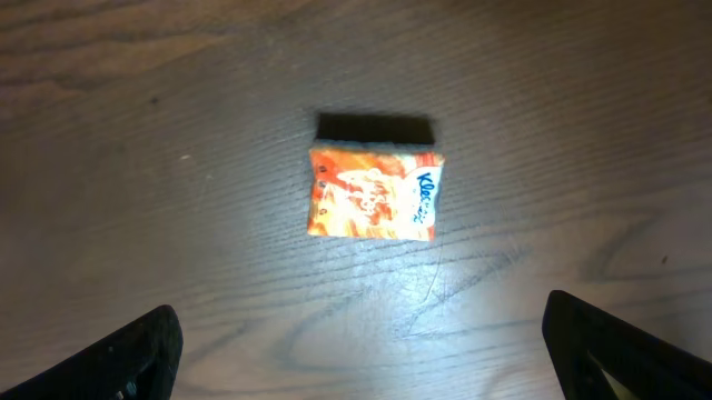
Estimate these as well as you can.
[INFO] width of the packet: 68 mm.
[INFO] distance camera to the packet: 195 mm.
